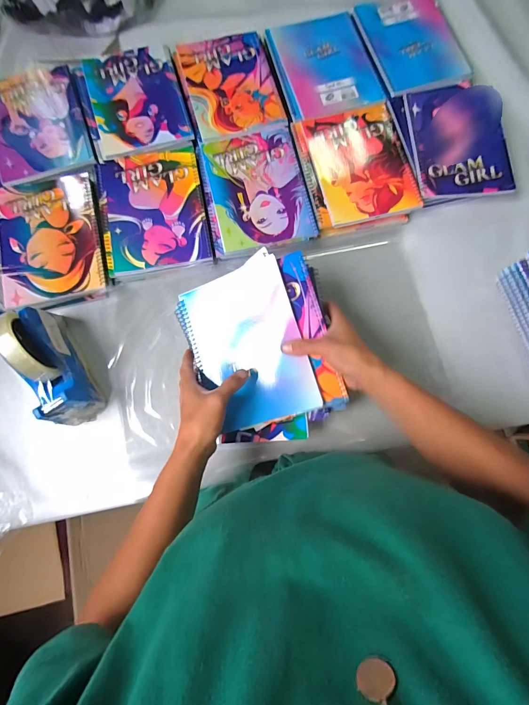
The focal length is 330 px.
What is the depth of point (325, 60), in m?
0.571
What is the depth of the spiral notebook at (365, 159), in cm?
53.6
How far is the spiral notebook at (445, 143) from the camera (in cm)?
54.0
